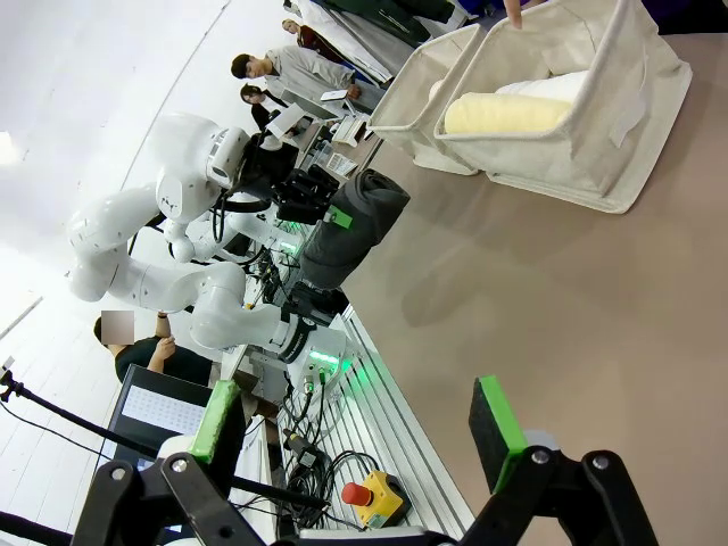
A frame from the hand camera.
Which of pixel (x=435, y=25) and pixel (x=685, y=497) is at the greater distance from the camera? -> pixel (x=435, y=25)
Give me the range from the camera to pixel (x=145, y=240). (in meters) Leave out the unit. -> 3.89
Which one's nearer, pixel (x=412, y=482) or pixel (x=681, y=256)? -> pixel (x=681, y=256)
